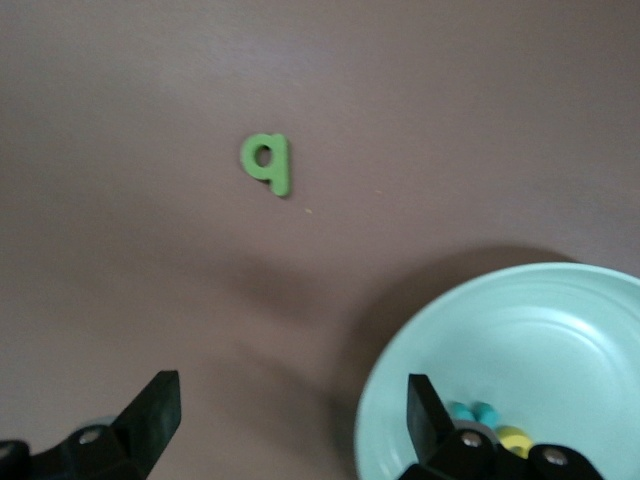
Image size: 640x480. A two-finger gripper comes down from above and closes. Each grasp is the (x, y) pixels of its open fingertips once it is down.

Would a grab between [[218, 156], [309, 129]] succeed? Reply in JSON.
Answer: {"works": true}

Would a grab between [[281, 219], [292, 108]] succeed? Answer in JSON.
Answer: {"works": true}

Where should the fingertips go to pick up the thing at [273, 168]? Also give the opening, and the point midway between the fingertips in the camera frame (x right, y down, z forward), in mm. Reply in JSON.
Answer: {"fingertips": [[227, 167], [310, 161]], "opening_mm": 46, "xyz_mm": [-30, -42, 211]}

